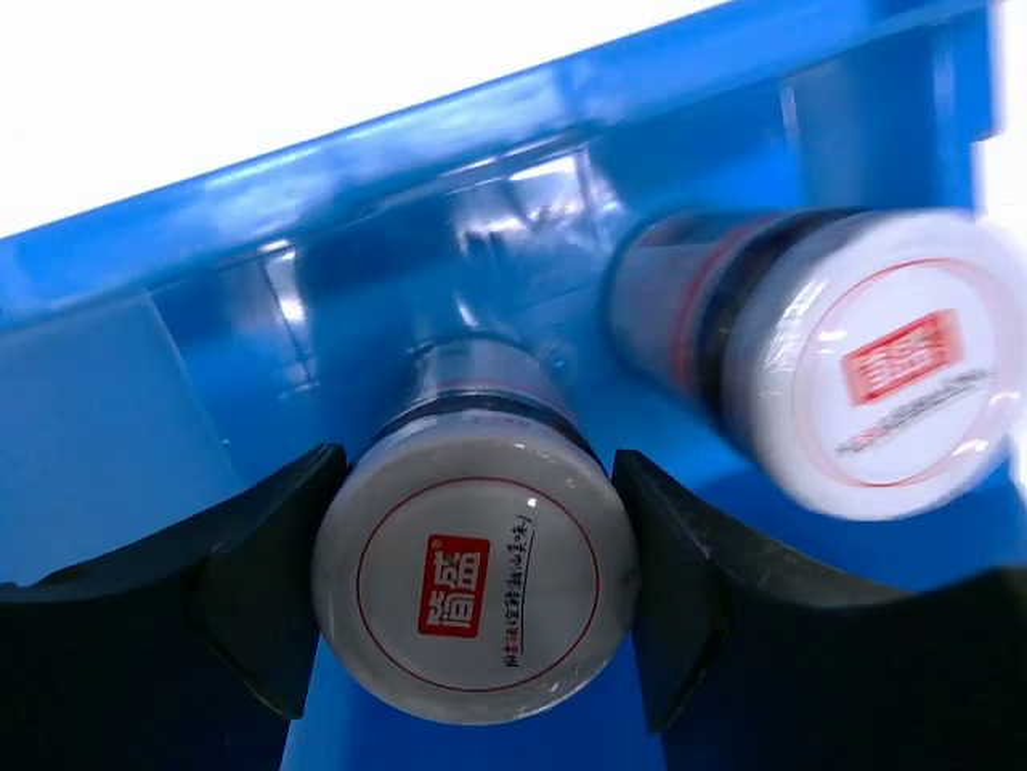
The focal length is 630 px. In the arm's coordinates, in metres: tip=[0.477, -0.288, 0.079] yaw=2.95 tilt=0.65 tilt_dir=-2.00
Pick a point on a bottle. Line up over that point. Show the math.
Bottle: at (475, 569)
Going straight down, the gripper lands at: (478, 462)
Error right in the image: about -0.007 m
Error up in the image: about -0.002 m
Image right, in the arm's axes = (cos(yaw), sin(yaw)) = (cos(2.95), sin(2.95)) = (-0.982, 0.190)
Image up, in the arm's axes = (-sin(yaw), cos(yaw)) = (-0.190, -0.982)
Move = error right * image right + error up * image up = -0.007 * (-0.982, 0.190) + (-0.002) * (-0.190, -0.982) = (0.007, 0.001) m
Target = tip + move = (0.477, -0.288) + (0.007, 0.001) = (0.484, -0.287) m
Distance to move = sqrt(0.007^2 + 0.001^2) = 0.007 m
Lined up before moving (within 0.02 m)? 0.007 < 0.02, so yes
